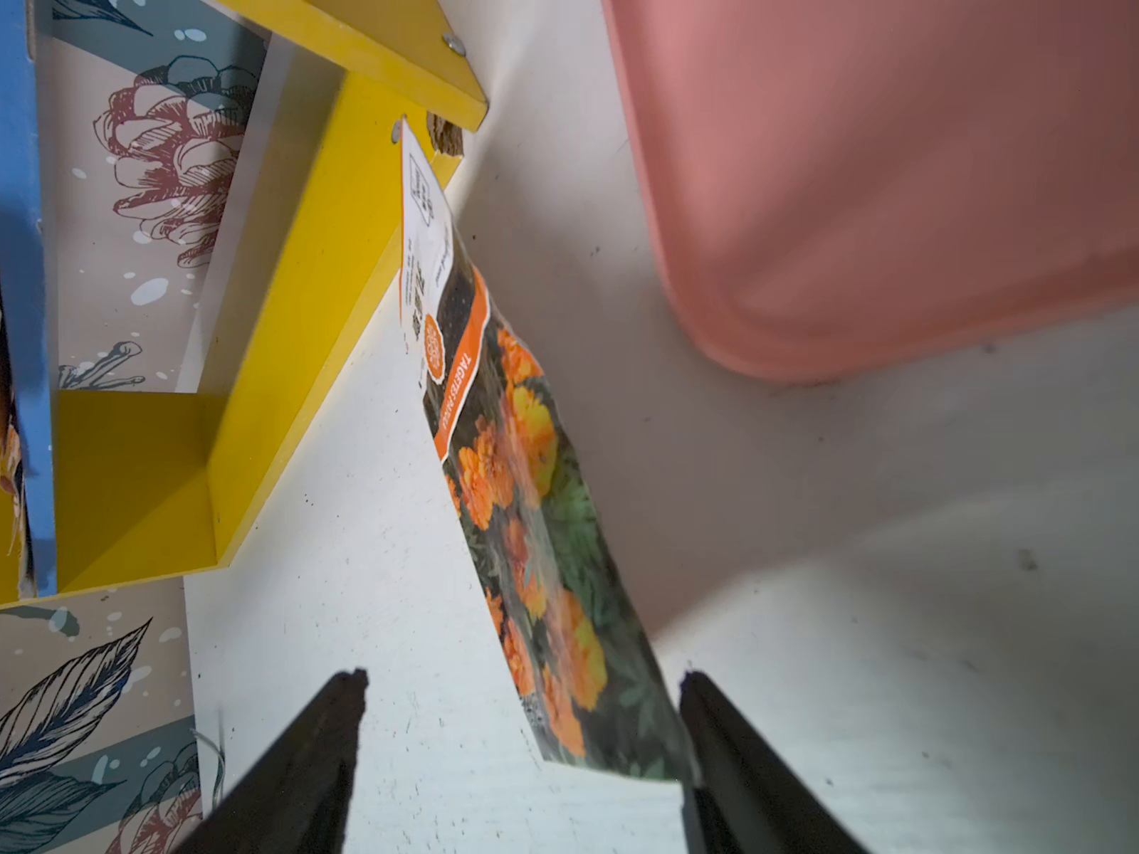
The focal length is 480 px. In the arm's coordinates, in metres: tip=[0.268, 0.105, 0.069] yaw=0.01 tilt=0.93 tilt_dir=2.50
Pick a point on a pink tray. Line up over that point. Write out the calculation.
Pink tray: at (917, 173)
Where the gripper would land: (673, 620)
Gap right in the picture ~ 0.057 m
Gap up in the picture ~ 0.096 m
Picture right, in the arm's axes = (cos(yaw), sin(yaw)) = (cos(0.01), sin(0.01)) = (1.000, 0.010)
Picture up, in the arm's axes = (-sin(yaw), cos(yaw)) = (-0.010, 1.000)
Move = gap right * picture right + gap up * picture up = 0.057 * (1.000, 0.010) + 0.096 * (-0.010, 1.000) = (0.056, 0.097) m
Goal = tip + move = (0.268, 0.105) + (0.056, 0.097) = (0.324, 0.202) m
Length of the move = sqrt(0.056**2 + 0.097**2) = 0.112 m
Lined up to begin with (within 0.02 m)? 0.112 >= 0.02, so no
